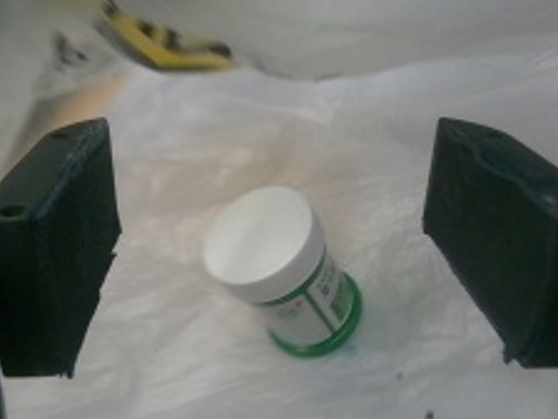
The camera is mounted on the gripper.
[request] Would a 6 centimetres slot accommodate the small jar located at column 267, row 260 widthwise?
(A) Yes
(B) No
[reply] A
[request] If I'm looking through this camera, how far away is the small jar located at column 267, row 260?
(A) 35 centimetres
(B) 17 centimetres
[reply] B
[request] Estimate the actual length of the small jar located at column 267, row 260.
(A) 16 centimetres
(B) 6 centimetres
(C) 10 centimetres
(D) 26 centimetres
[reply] B
